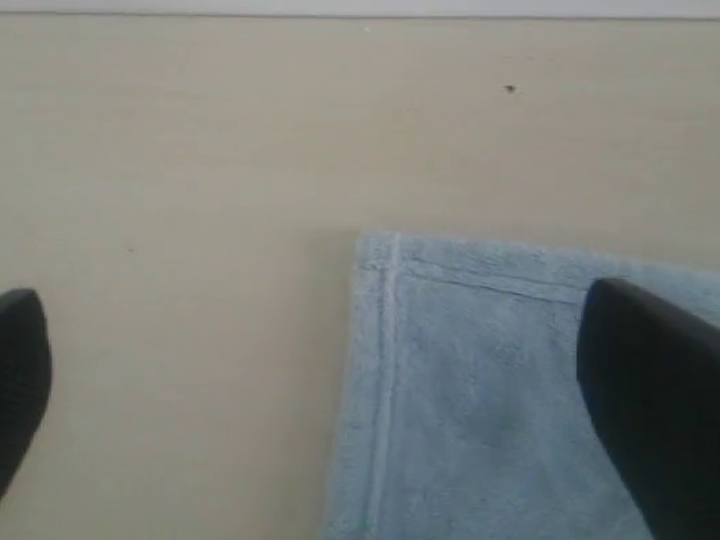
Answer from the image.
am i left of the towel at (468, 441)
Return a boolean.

true

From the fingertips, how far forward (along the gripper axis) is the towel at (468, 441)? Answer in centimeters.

Roughly 12.2cm ahead of the tips.

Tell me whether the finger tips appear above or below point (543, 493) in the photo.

In the photo, the finger tips are above point (543, 493).

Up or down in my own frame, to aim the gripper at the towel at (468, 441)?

Go down.

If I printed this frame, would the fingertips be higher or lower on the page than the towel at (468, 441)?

In the frame, the fingertips appear higher than the towel at (468, 441).

